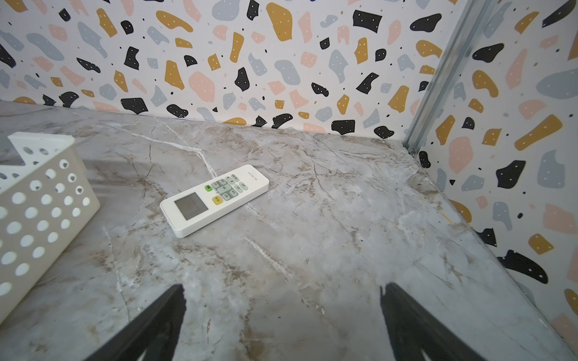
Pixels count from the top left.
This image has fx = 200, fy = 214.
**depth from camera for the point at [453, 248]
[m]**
Estimated at 0.247 meters.

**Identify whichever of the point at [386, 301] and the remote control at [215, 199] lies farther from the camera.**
Farther: the remote control at [215, 199]

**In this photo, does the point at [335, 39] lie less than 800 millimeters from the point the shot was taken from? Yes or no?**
yes

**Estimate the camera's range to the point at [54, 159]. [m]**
It's about 0.183 meters away.

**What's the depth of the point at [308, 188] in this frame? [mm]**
It's about 307 millimeters away.

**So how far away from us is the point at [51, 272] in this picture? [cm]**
About 18.7 centimeters from the camera.

